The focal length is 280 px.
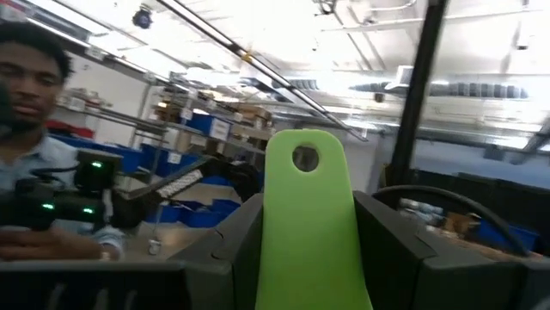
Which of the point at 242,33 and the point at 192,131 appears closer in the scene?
the point at 192,131

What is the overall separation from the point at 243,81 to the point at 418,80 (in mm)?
4426

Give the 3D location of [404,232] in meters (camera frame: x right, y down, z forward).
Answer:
(0.033, 0.019, 0.071)

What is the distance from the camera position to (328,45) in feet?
11.73

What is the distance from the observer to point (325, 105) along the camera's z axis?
5.10 meters

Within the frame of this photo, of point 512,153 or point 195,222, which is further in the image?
point 512,153

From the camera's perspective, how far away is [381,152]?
16.875 feet

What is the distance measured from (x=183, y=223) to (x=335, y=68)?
2.99 m

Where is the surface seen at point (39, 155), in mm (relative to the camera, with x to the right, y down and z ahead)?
(-494, -4, 574)

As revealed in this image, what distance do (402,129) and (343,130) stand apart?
4.98m

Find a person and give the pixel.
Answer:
[35,95]

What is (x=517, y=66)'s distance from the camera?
2.96m

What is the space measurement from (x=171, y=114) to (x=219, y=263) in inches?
124.86

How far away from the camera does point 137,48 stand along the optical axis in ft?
13.59

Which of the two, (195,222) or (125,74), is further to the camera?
(125,74)

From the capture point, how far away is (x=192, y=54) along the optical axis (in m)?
4.32

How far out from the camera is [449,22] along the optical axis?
8.835ft

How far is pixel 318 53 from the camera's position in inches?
150.98
